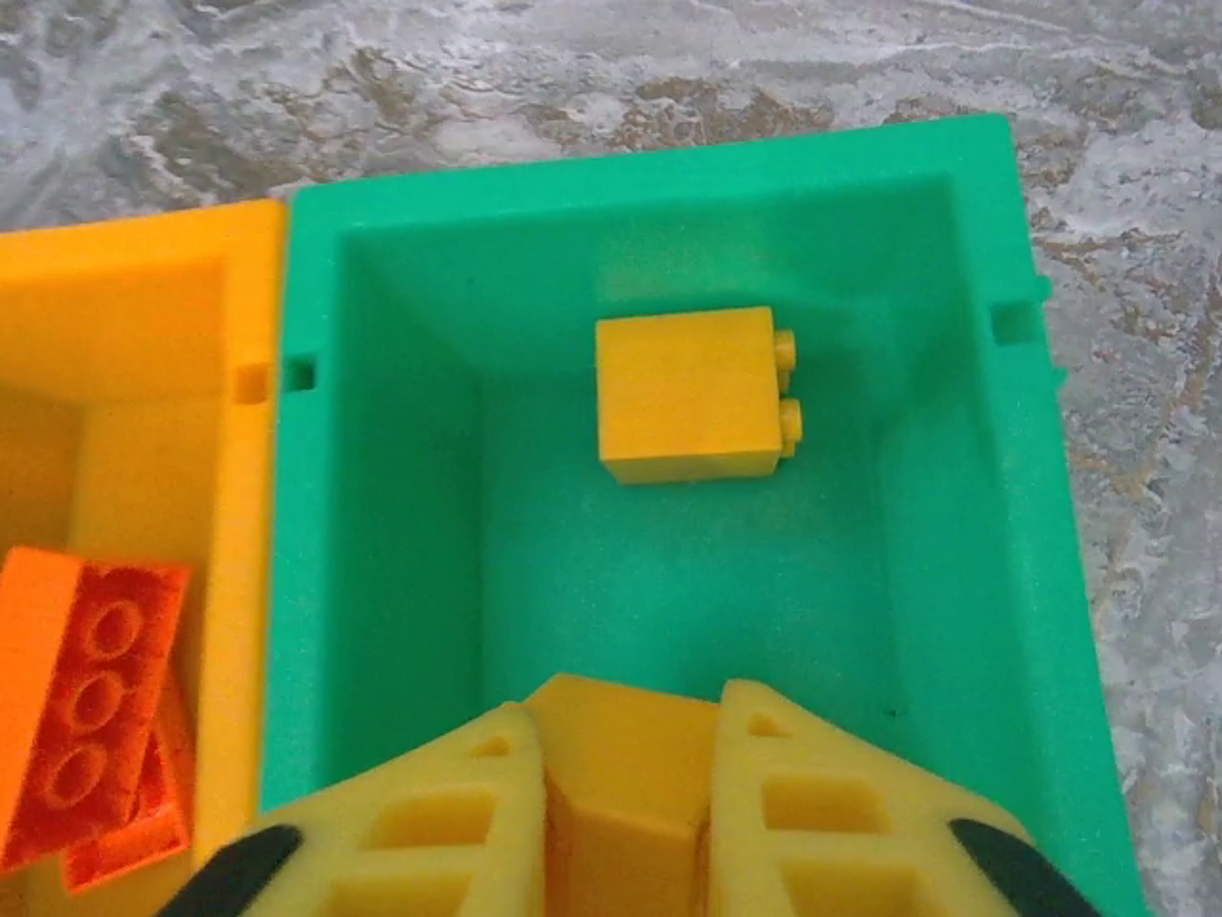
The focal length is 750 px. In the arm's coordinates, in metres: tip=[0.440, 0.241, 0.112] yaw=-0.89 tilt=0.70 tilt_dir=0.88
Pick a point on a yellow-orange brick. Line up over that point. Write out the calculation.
Yellow-orange brick: at (621, 755)
Going straight down, the gripper lands at: (622, 741)
Offset right in the image: about 0.001 m
Offset up in the image: about 0.000 m
Image right, in the arm's axes = (cos(yaw), sin(yaw)) = (cos(-0.89), sin(-0.89)) = (0.629, -0.777)
Image up, in the arm's axes = (-sin(yaw), cos(yaw)) = (0.777, 0.629)
Move = offset right * image right + offset up * image up = 0.001 * (0.629, -0.777) + 0.000 * (0.777, 0.629) = (0.001, -0.001) m
New position = tip + move = (0.440, 0.241) + (0.001, -0.001) = (0.441, 0.240) m
Distance to move = sqrt(0.001^2 + (-0.001)^2) = 0.001 m
Lined up already (within 0.02 m)? 0.001 < 0.02, so yes
